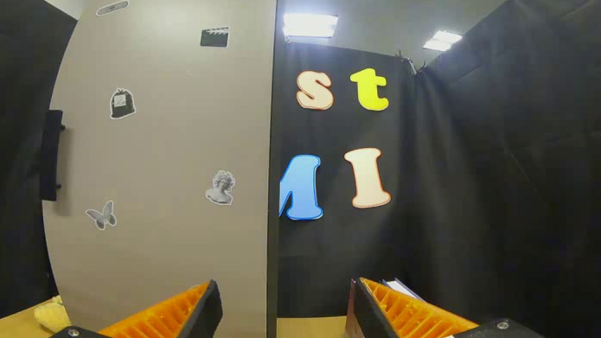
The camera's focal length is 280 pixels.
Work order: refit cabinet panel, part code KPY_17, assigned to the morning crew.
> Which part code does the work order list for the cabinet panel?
KPY_17
> Is the spot at pixel (425, 330) out past 21 centimetres from the camera? Return a boolean.
false
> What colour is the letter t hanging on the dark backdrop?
Yellow
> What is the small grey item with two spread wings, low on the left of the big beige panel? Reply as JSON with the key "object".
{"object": "butterfly sticker"}
> Camera-to-door located at (170, 171) range? No need to be exact. Write numbers in words.
thirty-four centimetres
> I need the actual distance from the spot at pixel (127, 92) to the spot at pixel (425, 330), not the on-screen one. No need to be exact. Write numbers in words.
forty-three centimetres
> How far apart are the door located at (170, 171) and the spot at pixel (367, 11) in real space, point to point? No need to be exact. Write numbers in words.
two hundred eighty-one centimetres
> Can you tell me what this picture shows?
A gripper's two orange-padded fingers reach towards a beige panel decorated with stickers, with colourful letters on a black backdrop behind it.
